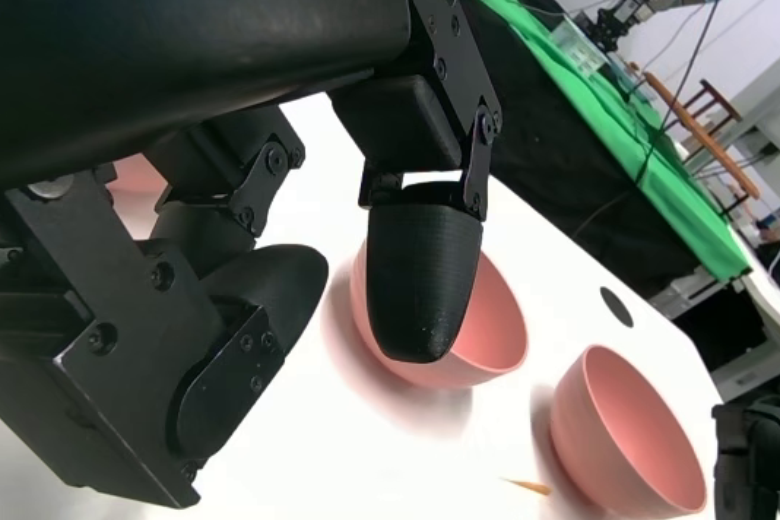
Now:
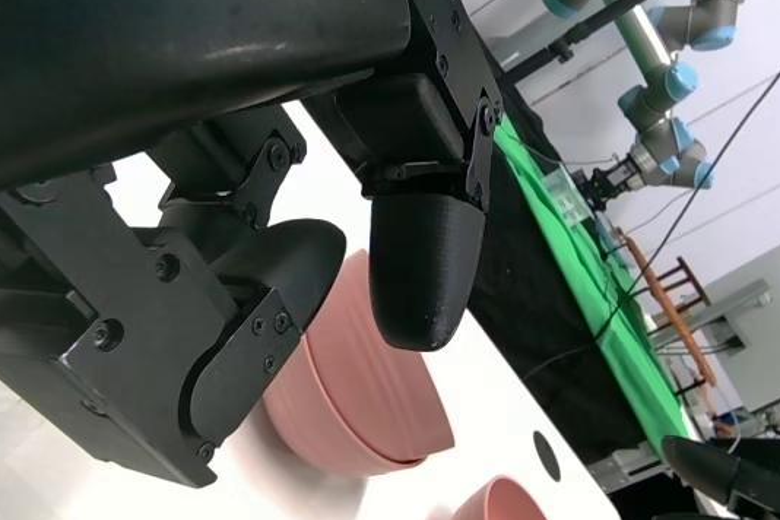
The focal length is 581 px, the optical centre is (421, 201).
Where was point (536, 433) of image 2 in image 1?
[602, 288]
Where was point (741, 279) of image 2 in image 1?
[767, 85]
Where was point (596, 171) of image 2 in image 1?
[601, 12]
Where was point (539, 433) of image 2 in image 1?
[605, 287]
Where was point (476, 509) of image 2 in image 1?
[577, 379]
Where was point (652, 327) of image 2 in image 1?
[685, 155]
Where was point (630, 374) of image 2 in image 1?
[675, 208]
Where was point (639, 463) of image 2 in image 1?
[697, 287]
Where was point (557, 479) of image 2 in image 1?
[630, 325]
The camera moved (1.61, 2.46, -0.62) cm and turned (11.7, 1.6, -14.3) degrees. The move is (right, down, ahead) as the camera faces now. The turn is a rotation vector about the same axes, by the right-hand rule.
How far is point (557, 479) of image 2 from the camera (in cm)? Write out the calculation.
In image 1: (630, 325)
Lens distortion: small
Corrected for the turn = (630, 325) rotated by (-11.7, -1.6, 14.3) degrees = (572, 504)
Disparity in y = 504 - 479 = 25 px
Pixels from centre = 504 - 201 = 303 px
Depth = (focal length × move down - pixels from centre × move ahead) / disparity = (581 × 2.46 - 303 × (-0.62)) / 25 = (1429.26 - (-187.86)) / 25 = 1617.12 / 25 = 64.7 cm
